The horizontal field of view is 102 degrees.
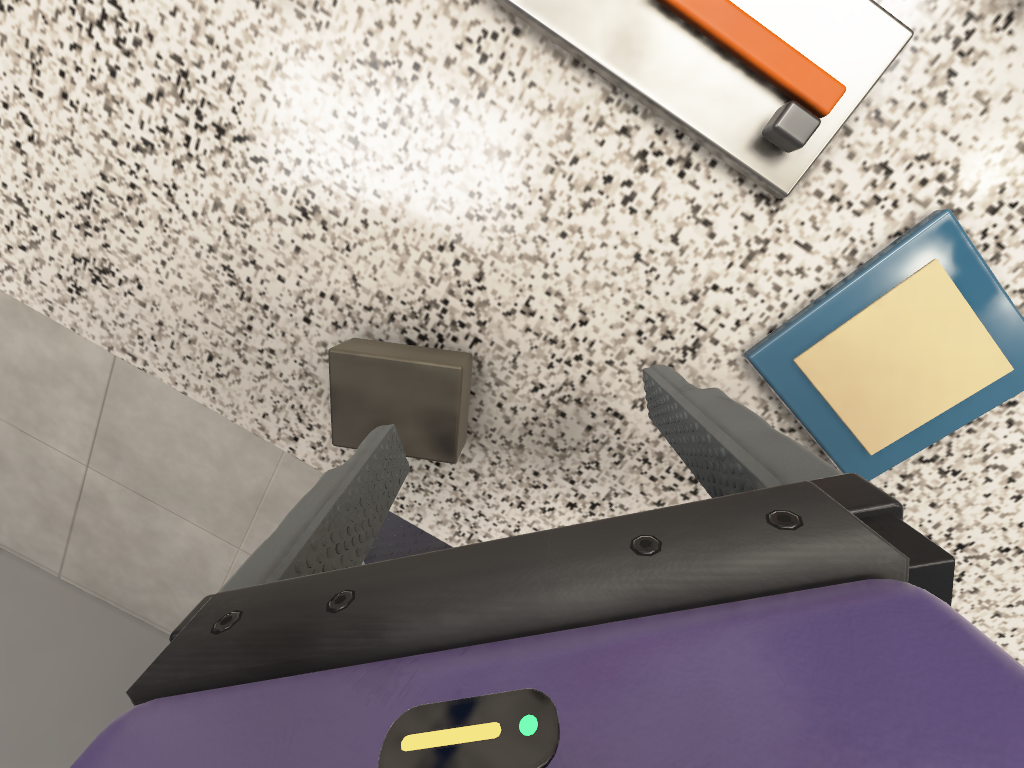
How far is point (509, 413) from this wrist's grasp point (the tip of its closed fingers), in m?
0.055

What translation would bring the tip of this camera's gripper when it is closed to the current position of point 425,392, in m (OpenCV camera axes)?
(-0.048, -0.012, 0.026)

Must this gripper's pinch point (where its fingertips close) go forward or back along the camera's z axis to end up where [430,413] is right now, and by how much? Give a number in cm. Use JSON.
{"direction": "forward", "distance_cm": 2.9}

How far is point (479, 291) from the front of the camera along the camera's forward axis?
219 millimetres

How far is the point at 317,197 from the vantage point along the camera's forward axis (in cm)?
21.3

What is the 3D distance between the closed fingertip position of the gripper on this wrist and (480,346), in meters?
0.061

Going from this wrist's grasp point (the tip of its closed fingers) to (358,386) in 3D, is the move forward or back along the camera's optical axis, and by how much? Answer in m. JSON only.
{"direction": "forward", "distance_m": 0.028}

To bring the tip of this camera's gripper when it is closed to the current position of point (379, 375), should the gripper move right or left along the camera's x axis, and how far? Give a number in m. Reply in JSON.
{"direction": "left", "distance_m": 0.071}

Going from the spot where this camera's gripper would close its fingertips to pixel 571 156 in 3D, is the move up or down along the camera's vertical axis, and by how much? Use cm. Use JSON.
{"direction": "up", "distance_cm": 12.4}

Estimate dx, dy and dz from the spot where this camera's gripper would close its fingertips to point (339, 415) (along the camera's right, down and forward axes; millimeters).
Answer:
(-96, 0, 35)

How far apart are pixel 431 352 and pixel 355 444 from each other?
65mm

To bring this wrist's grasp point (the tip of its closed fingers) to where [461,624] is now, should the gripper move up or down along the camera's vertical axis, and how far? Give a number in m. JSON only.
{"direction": "down", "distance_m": 0.017}

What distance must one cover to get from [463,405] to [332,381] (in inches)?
2.70

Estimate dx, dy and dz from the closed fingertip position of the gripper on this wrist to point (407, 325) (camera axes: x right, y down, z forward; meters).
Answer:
(-0.062, -0.049, 0.044)

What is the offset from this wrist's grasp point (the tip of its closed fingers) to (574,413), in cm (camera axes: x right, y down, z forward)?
(3.2, 0.0, 5.1)

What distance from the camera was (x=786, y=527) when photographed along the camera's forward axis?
61 millimetres

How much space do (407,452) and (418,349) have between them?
56mm

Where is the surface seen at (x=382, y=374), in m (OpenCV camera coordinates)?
(-0.066, -0.005, 0.210)

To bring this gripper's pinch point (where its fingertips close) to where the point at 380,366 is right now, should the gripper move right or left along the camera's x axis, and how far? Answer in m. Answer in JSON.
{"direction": "left", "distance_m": 0.070}

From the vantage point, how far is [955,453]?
220 mm
